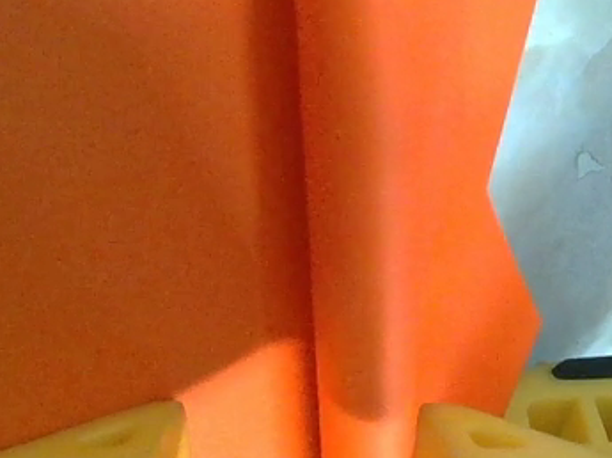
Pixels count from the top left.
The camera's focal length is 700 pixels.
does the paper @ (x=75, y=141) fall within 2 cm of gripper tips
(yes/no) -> No.
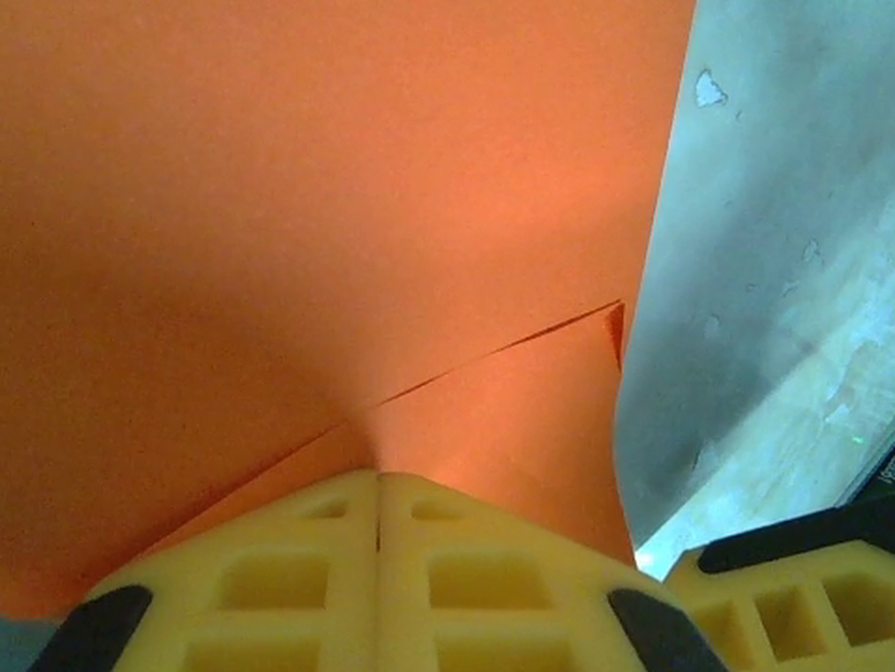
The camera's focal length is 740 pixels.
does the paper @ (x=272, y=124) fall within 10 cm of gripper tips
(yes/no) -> Yes.
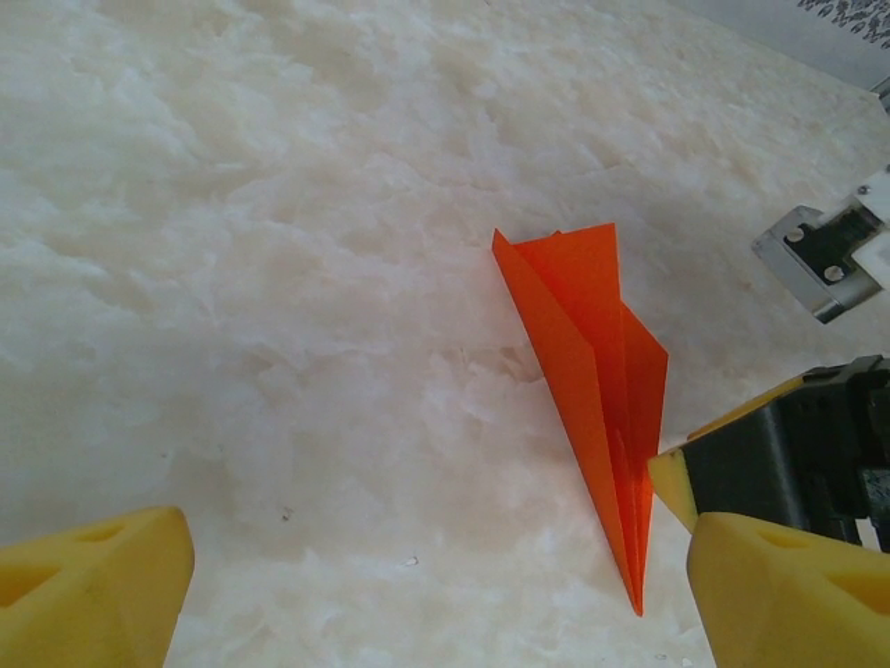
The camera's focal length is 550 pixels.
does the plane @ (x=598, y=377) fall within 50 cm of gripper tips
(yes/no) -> Yes.
